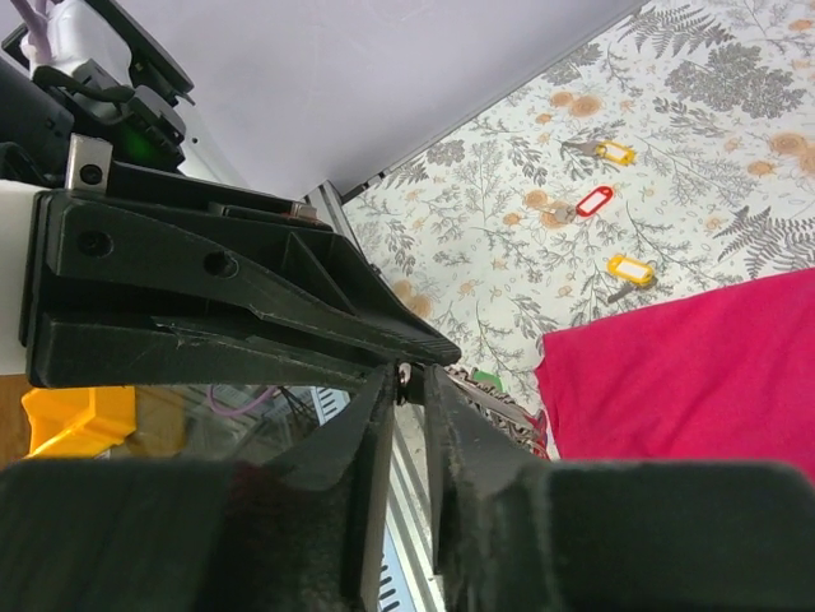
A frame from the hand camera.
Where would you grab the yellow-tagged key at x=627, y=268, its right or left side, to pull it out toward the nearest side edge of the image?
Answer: right
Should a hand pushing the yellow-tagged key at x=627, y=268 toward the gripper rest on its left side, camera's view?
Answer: no
